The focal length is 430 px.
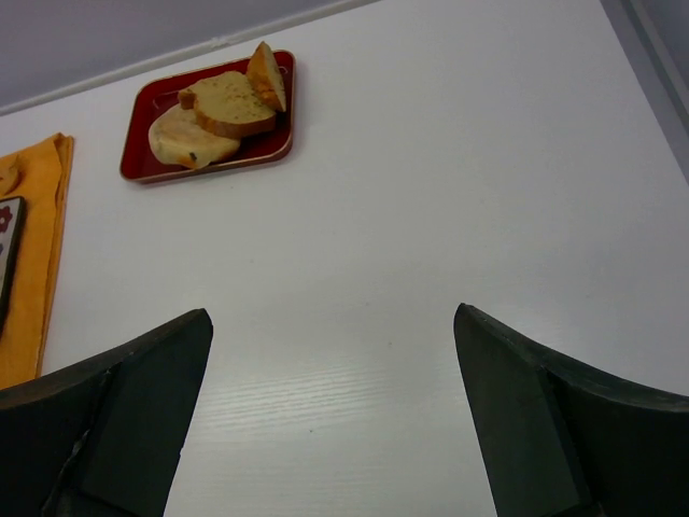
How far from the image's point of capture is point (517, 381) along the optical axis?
0.297 feet

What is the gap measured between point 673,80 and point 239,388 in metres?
0.529

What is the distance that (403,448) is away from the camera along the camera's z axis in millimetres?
353

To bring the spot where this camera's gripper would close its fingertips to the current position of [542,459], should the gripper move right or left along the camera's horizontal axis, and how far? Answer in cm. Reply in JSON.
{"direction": "right", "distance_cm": 4.2}

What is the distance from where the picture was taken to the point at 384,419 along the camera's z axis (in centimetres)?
36.6

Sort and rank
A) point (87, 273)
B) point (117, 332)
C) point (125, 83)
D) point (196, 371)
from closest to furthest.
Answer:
point (196, 371)
point (117, 332)
point (87, 273)
point (125, 83)

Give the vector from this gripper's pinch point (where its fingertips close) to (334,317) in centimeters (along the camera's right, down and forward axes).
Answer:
(-0.7, 3.4, 26.2)

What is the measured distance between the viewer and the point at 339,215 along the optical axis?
1.485 ft

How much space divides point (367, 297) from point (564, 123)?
0.874 feet

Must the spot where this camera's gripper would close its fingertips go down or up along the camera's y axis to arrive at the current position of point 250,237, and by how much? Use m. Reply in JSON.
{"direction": "up", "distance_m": 0.046}

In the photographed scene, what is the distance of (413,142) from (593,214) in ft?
0.630

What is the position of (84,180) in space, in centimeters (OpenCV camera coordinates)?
(-35.8, -11.1, 57.5)

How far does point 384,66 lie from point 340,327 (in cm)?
32.4

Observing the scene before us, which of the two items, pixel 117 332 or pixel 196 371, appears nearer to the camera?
pixel 196 371

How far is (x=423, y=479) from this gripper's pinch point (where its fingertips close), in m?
0.257

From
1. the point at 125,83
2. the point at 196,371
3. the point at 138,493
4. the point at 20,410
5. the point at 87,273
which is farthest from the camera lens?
the point at 125,83

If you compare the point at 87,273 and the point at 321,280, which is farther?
the point at 87,273

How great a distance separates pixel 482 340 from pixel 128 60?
0.738 meters

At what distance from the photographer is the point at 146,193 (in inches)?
21.10

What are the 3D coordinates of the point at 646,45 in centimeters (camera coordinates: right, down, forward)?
(31.6, -22.8, 44.4)

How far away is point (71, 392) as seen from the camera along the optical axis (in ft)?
0.259

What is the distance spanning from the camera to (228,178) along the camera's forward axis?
511 millimetres

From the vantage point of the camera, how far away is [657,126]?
0.402 metres

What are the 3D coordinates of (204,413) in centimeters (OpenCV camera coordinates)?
(-13.8, 14.6, 40.9)

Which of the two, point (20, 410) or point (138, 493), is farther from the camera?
point (138, 493)

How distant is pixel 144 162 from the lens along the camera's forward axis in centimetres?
55.3

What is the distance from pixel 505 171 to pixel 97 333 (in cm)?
47.4
